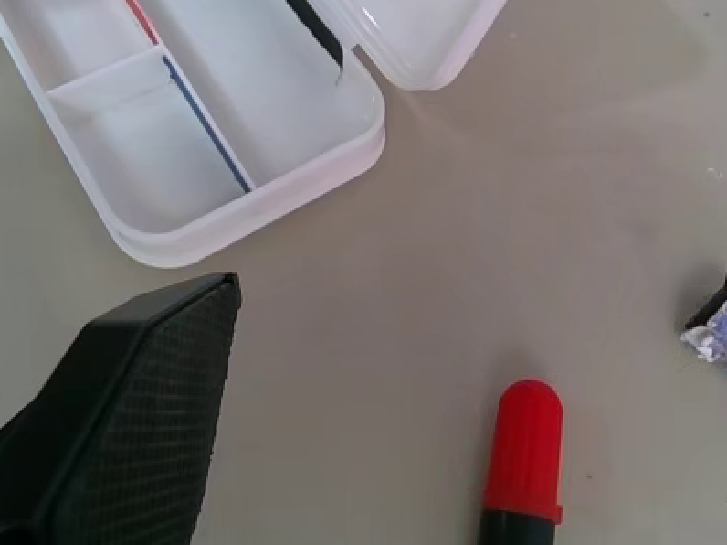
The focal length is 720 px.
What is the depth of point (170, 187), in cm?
22.0
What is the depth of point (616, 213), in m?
0.221
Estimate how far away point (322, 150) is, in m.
0.224
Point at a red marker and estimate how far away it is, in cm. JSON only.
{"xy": [523, 514], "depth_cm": 17.5}
